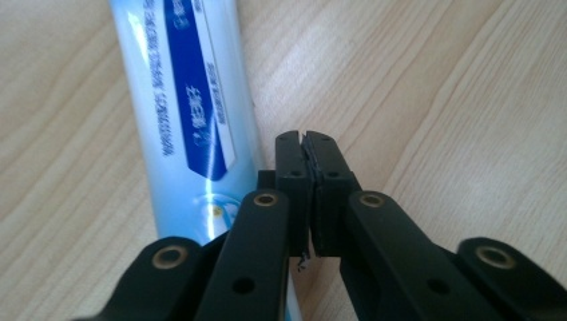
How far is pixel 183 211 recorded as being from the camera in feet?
0.299

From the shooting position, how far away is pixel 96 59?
0.416 feet

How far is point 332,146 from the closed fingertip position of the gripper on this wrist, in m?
0.018

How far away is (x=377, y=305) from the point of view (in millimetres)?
61

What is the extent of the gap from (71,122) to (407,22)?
0.516 feet

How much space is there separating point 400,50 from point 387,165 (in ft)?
0.183

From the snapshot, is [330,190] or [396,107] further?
[396,107]

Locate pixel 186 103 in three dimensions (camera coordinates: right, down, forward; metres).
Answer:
(-0.034, -0.020, 0.101)

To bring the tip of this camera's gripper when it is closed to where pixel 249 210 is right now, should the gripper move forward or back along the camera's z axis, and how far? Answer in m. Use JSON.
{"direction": "back", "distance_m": 0.041}

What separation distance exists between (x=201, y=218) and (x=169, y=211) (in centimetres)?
1.2

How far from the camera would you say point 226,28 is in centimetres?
11.0

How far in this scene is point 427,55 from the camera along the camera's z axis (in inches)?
5.31

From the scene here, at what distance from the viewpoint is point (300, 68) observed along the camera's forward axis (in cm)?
13.0

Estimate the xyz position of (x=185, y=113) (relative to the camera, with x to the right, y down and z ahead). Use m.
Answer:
(-0.034, -0.017, 0.101)

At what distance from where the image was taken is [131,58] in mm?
104

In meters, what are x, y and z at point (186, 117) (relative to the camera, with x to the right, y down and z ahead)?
(-0.034, -0.015, 0.101)

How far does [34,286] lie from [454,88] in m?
0.189

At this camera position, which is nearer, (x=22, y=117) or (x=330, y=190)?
(x=330, y=190)

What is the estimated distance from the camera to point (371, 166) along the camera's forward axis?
0.123 metres

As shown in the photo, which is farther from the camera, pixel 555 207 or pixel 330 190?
pixel 555 207

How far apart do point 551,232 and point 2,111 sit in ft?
0.767

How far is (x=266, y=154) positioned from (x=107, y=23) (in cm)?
9.5

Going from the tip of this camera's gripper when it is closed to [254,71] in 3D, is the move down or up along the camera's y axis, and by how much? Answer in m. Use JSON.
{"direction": "up", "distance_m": 0.042}

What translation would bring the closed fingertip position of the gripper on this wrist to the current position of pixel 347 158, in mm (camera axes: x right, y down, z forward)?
(17, -3, 11)

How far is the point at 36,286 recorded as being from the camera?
10.7 centimetres
